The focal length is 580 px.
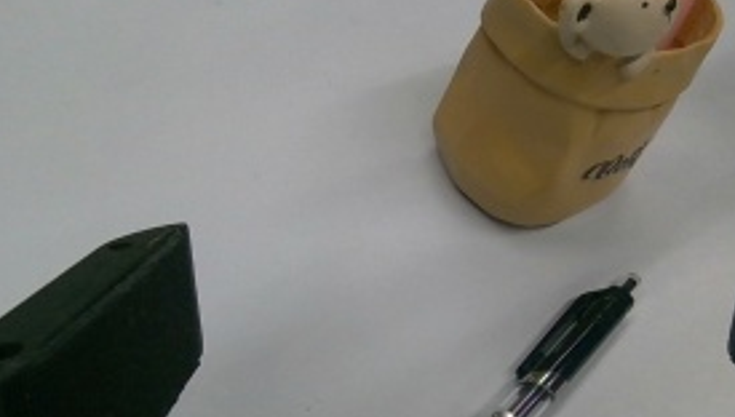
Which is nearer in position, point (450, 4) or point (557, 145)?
point (557, 145)

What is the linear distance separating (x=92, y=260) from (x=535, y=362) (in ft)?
0.44

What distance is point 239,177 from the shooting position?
21.7 centimetres

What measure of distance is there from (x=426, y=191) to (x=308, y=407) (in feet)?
0.31

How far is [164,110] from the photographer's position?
23.4 centimetres

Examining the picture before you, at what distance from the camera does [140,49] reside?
0.26 m

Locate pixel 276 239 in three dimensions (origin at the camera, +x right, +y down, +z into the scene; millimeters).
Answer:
(-30, 11, 201)

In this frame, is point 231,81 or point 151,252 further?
point 231,81

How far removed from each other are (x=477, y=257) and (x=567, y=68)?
73 mm

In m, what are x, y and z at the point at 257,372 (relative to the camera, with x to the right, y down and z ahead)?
(-0.031, 0.048, 0.170)

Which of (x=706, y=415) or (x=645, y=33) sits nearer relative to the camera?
(x=645, y=33)

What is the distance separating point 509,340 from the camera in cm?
18.4

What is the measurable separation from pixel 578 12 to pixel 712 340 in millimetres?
128

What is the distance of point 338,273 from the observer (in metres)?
0.20

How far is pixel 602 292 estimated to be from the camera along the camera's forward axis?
19.1 centimetres

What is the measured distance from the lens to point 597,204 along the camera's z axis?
0.23m

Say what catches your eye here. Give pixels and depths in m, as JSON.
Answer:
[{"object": "tan holder", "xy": [557, 110], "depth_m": 0.174}, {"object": "pen", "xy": [522, 415], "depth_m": 0.159}]

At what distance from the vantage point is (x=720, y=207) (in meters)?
0.23
